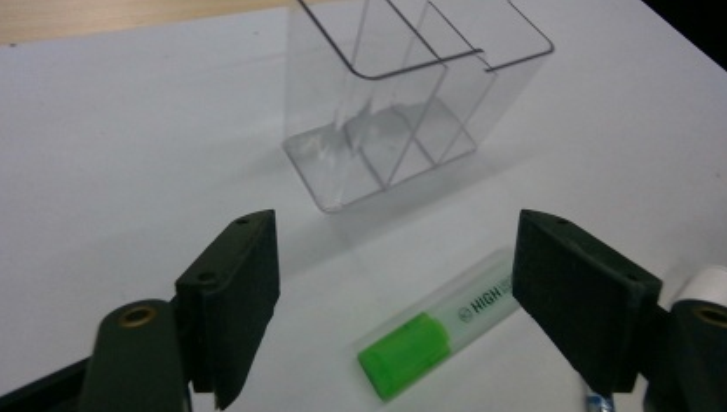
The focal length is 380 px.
### Camera distance of the green highlighter @ <433, 334>?
A) 9.7 centimetres B) 18.2 centimetres C) 2.7 centimetres D) 5.1 centimetres
B)

### What's the depth of pixel <178, 163> in this frame?
A) 9.6 centimetres B) 14.4 centimetres C) 21.5 centimetres
C)

### please estimate depth for pixel <537, 121>
A) 8.0 centimetres B) 29.9 centimetres C) 57.8 centimetres D) 15.5 centimetres
B)

### Quick one: depth of pixel <434, 260>?
A) 21.8 centimetres B) 34.8 centimetres
A)

### Okay, pixel <122, 126> versus pixel <42, 311>: which one's closer to the camera?
A) pixel <122, 126> B) pixel <42, 311>
B)

### Distance from camera: which is greater, pixel <84, 271> or pixel <143, 58>?
A) pixel <84, 271> B) pixel <143, 58>
B)

### The green highlighter @ <433, 334> and pixel <84, 271>: distance?
A) 16.8 centimetres B) 9.6 centimetres
A)

### How far is pixel <42, 311> to pixel <122, 126>?
A) 10.7 centimetres B) 17.0 centimetres
A)

